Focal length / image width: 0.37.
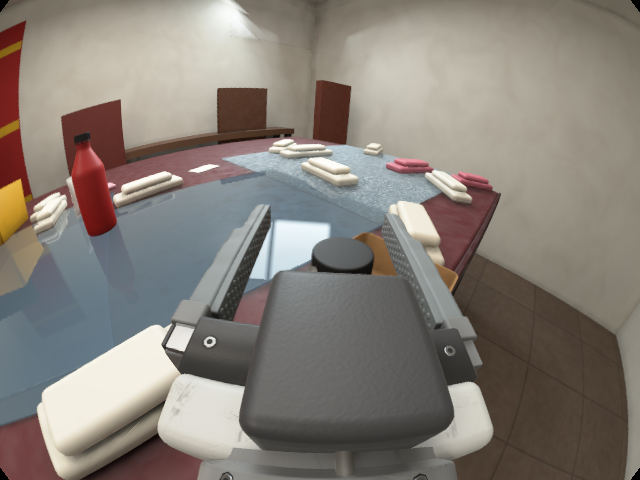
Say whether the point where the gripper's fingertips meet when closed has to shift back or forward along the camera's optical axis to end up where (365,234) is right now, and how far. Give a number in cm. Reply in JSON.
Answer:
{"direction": "forward", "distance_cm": 19.5}

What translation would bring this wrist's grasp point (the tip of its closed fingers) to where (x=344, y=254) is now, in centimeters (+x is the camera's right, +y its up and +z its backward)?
(0.8, -2.3, 4.4)

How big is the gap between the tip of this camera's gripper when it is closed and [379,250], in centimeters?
20.8

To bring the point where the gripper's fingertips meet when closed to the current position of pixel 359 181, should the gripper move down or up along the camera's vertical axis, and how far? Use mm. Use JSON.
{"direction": "up", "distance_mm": 189}

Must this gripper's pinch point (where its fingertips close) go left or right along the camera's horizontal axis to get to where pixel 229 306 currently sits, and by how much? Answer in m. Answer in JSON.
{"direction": "left", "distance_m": 0.042}

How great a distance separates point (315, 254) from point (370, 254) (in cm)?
2.9

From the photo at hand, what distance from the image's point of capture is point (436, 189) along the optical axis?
2.708 feet

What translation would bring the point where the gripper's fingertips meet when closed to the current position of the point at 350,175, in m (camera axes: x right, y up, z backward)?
(0.093, 0.194, -0.574)

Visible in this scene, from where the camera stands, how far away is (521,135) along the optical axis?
4.114ft

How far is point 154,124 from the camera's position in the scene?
1.641m

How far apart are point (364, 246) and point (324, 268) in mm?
29

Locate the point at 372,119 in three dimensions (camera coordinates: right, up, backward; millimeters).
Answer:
(552, 1267, -2228)

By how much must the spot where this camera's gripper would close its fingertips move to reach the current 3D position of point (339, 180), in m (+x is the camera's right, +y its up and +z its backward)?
(0.054, 0.166, -0.534)

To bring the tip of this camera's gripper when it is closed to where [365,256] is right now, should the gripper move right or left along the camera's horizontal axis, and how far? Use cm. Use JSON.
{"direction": "right", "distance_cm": 1.9}

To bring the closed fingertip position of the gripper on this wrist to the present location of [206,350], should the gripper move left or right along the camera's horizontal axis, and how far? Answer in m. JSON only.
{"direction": "left", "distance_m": 0.035}

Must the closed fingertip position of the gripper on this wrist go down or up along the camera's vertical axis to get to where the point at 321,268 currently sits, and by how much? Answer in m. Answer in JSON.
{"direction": "down", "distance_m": 0.029}

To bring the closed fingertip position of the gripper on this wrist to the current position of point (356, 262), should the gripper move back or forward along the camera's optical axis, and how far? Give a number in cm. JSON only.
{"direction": "back", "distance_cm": 5.0}

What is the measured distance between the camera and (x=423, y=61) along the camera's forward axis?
1586 millimetres

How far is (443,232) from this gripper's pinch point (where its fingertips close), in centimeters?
45.8

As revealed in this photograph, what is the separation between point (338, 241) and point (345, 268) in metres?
0.026
